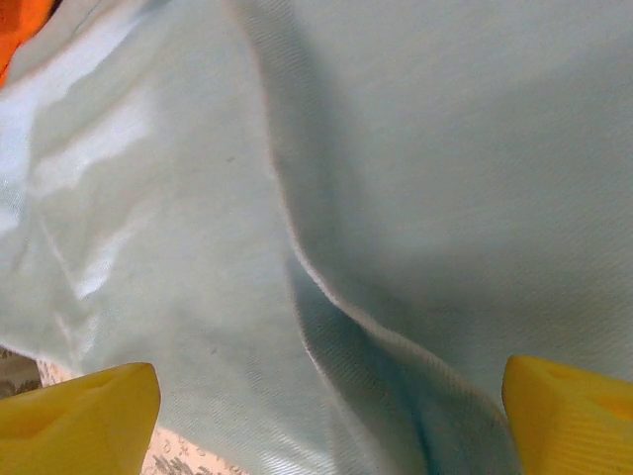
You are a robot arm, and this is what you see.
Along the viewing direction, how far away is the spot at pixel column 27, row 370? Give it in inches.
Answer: 16.6 inches
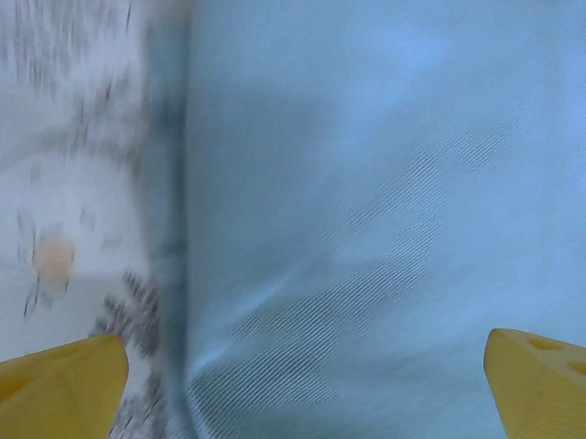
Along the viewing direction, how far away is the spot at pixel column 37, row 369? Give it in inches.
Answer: 2.9 inches
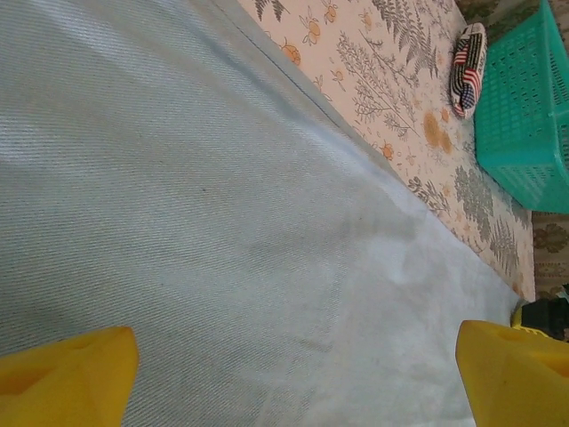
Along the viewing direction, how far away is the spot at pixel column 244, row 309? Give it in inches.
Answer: 8.0 inches
